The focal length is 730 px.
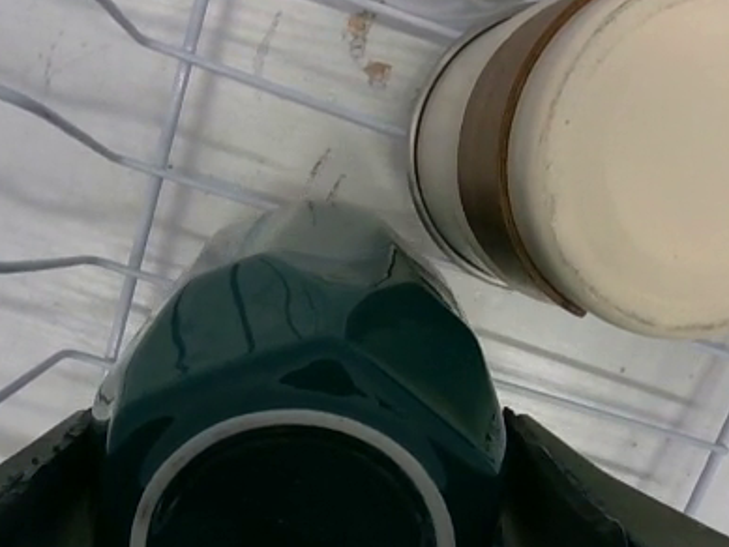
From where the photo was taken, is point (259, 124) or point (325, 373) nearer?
point (325, 373)

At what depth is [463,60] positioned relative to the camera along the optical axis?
179 mm

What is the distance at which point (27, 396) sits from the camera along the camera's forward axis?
0.241m

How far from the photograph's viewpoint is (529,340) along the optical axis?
0.238m

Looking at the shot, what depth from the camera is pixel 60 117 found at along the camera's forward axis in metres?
0.221

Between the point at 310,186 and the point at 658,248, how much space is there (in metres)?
0.122

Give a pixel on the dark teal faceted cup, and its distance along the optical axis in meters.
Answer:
(295, 536), 0.100 meters

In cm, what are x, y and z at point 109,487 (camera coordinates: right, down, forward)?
(-3.6, 3.0, 10.0)

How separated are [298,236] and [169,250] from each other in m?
0.092

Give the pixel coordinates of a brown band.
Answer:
[497, 156]

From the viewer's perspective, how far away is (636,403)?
244mm

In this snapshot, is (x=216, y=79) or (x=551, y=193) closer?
(x=551, y=193)

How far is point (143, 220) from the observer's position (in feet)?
0.748

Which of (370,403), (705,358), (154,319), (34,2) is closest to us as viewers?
(370,403)

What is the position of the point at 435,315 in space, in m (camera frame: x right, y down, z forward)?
(0.012, 0.007, 0.122)

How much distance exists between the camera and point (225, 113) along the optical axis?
8.71 inches

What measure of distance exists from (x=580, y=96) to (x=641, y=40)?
1.3 cm

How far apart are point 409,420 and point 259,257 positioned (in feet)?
0.150

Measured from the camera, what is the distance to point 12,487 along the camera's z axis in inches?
3.94
